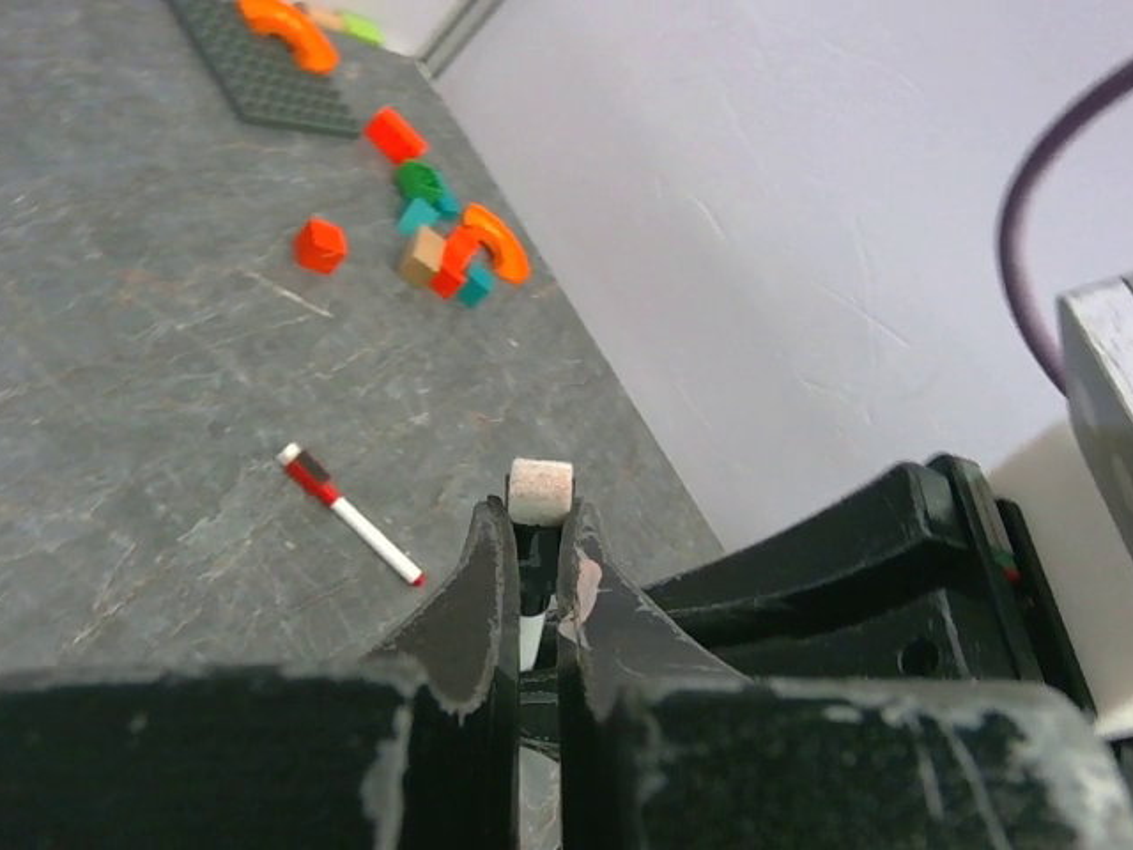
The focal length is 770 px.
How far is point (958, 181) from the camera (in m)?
0.66
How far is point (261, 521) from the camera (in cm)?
41.0
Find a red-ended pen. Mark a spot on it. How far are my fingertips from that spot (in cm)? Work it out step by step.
Where the fingertips would meet: at (543, 523), depth ~ 14.9 cm
Red-ended pen: at (305, 470), depth ~ 43.6 cm
Ahead = object depth - fingertip depth = 43.6 - 14.9 = 28.7 cm
Right of the fingertips ~ -13.9 cm
Down from the fingertips ~ 0.5 cm
Straight-line distance = sqrt(ahead**2 + right**2 + down**2) = sqrt(28.7**2 + (-13.9)**2 + 0.5**2) = 31.9 cm
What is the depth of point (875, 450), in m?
0.73
